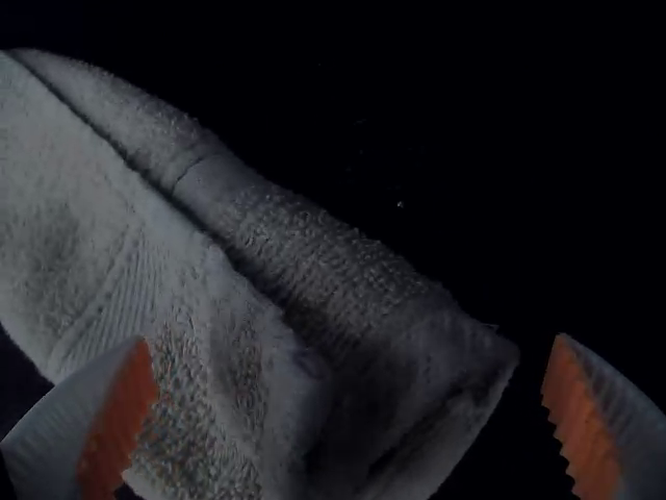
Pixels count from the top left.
how far the spot at <262, 455> from the towel seen at <303, 271> Answer: 0.038 m.
Estimate the distance from the camera to the towel seen at <303, 271>. Answer: 0.113 m.
Which one is closer up, the spot at <27, 84> or the spot at <272, 457>? Answer: The spot at <272, 457>.
How far back from the lens is the spot at <385, 296>? Answer: 0.107 m.
